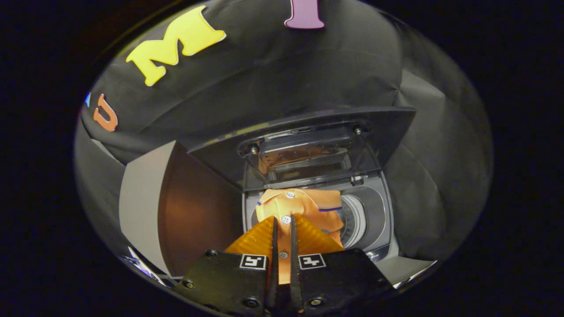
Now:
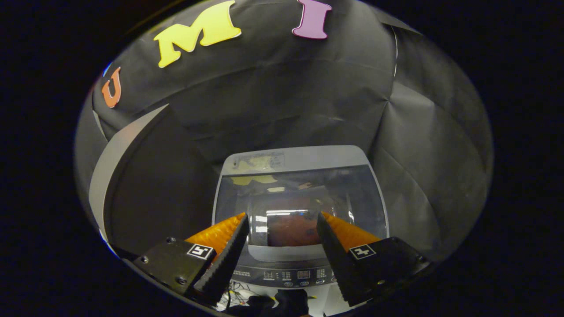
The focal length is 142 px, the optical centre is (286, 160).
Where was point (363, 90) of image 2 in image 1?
[372, 79]
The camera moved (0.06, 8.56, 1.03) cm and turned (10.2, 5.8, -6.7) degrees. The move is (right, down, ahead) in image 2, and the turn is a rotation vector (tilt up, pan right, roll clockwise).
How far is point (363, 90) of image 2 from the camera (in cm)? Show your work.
In image 1: (372, 79)
Lens distortion: too large to triangulate
Estimated depth ≈ 45.0 cm
